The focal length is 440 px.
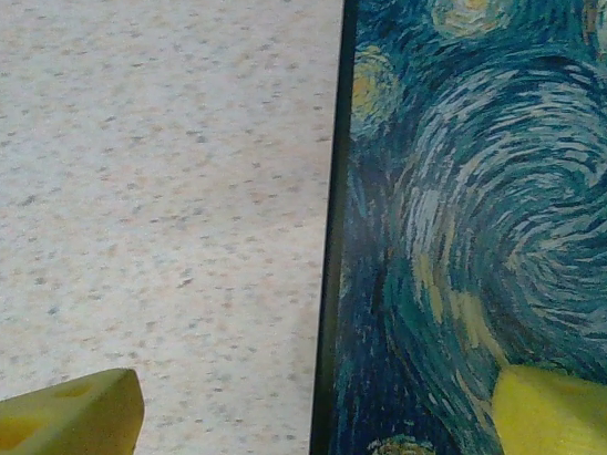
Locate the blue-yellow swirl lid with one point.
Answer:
(486, 181)

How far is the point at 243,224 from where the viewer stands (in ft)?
0.661

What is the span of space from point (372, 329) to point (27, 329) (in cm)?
19.3

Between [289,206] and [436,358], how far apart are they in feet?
0.356

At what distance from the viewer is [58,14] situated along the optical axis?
245mm

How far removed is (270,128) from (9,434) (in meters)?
0.159

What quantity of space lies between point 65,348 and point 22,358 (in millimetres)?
26

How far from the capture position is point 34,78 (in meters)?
0.243

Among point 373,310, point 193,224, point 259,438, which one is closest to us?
point 373,310

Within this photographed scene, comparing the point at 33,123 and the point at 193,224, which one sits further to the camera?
the point at 33,123

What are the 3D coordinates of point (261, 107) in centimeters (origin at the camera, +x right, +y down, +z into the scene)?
(-2.0, -5.7, 20.8)

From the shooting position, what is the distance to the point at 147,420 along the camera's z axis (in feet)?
0.650

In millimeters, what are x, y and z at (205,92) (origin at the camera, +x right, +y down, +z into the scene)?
(-49, -67, 216)

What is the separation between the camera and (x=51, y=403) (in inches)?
2.94

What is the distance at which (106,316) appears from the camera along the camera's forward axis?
21.0 centimetres

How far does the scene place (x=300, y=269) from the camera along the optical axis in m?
0.192

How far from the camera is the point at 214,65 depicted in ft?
0.714

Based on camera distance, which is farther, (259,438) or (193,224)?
(193,224)
